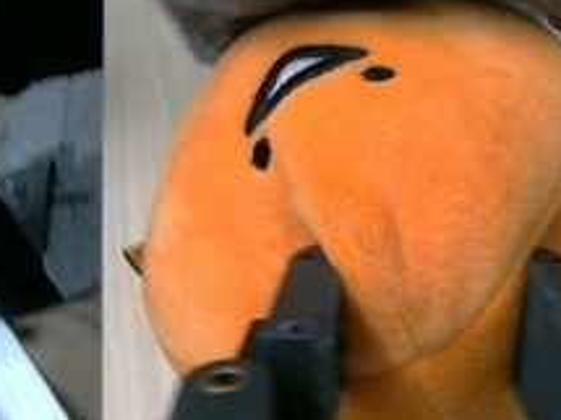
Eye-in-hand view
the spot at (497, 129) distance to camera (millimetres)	92
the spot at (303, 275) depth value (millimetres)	88
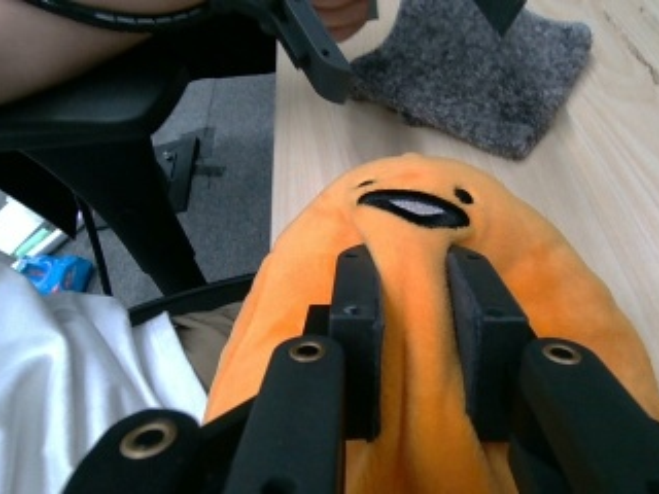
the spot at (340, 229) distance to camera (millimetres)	112
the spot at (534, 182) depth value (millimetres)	256
